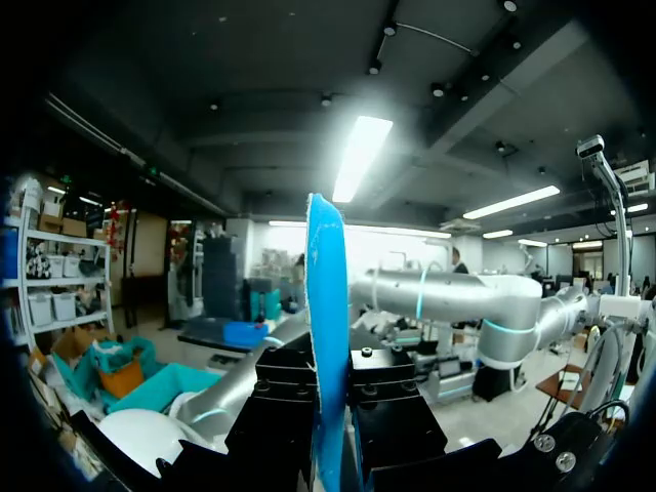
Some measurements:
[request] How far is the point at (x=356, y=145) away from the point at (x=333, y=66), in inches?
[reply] approx 32.8 inches
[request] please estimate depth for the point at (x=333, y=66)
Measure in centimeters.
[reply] About 142.4 centimeters from the camera.
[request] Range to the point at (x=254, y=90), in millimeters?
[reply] I'd estimate 1715 millimeters.
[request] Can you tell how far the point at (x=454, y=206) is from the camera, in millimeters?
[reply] 4407 millimeters, roughly.
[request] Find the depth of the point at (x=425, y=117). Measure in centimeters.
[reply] Around 196.0 centimeters.
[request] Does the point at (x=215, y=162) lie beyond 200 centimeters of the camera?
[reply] Yes.
